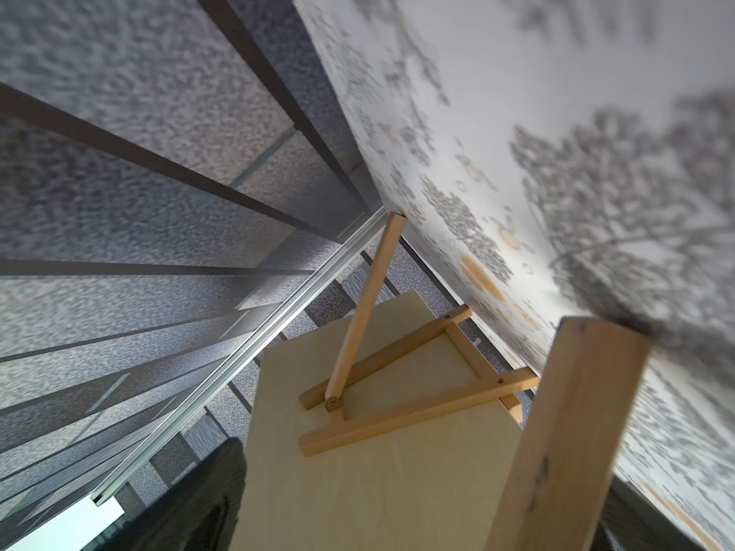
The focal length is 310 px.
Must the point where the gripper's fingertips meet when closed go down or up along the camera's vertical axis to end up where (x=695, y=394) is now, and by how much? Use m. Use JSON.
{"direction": "up", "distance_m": 0.025}

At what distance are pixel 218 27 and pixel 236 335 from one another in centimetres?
58.2

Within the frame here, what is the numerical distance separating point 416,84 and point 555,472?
0.095 meters

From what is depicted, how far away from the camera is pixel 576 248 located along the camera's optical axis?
67 millimetres

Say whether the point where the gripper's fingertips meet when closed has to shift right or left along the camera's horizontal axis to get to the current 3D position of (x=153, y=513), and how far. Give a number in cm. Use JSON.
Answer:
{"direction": "left", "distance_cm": 5.6}

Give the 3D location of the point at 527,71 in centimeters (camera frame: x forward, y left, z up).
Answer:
(4.5, -2.5, 2.9)

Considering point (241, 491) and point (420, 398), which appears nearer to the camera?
point (241, 491)

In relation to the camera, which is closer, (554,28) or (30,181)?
(554,28)

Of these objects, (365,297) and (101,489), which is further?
(101,489)

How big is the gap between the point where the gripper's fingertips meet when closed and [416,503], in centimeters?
22.6

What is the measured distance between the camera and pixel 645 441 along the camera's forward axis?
0.131 meters

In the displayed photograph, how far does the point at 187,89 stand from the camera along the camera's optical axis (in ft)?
0.579

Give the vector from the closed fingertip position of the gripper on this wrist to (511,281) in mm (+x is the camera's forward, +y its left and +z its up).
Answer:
(41, -57, 49)

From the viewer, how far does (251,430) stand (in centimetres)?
41.2

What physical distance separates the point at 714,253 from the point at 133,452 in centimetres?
102.7

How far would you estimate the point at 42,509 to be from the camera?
610 millimetres

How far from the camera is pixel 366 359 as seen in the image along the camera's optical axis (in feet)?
1.447

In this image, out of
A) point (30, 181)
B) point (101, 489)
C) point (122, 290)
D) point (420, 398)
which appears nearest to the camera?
point (30, 181)

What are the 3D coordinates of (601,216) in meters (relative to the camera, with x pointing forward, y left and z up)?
(0.052, -0.042, 0.010)

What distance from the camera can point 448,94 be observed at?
0.070 meters

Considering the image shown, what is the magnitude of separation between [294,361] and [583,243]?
19.78 inches

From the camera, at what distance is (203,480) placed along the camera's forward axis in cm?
8.2

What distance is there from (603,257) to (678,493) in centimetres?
18.2

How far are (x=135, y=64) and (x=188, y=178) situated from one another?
3.30 inches

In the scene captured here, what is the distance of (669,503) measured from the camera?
183 mm

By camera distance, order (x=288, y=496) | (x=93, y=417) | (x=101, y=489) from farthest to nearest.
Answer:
(x=101, y=489)
(x=93, y=417)
(x=288, y=496)

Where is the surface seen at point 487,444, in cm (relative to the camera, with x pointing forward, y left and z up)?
(29.2, -11.9, -15.5)
